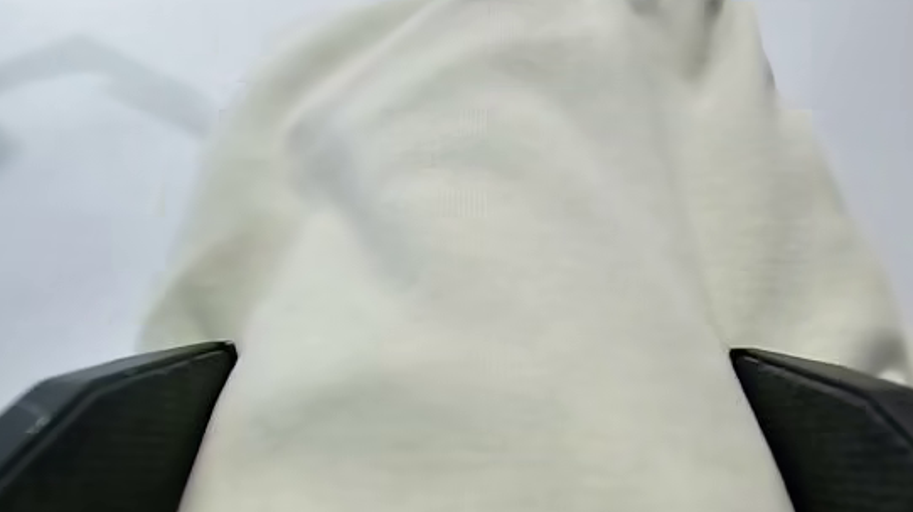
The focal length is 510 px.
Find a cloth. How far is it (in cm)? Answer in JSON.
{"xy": [506, 315], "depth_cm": 7.9}
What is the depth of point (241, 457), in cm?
7.7
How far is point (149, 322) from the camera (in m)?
0.106
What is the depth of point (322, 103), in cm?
12.2
